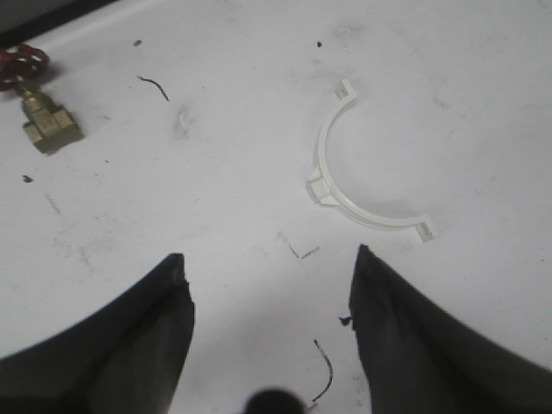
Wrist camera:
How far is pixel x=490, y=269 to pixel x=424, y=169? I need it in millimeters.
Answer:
~94 mm
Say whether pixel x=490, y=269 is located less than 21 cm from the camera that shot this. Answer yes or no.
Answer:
no
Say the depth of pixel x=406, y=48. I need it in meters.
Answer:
~0.396 m
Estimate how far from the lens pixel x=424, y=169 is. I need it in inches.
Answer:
~14.2 in
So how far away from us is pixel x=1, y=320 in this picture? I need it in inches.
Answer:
~12.0 in
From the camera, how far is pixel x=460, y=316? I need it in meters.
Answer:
~0.327 m
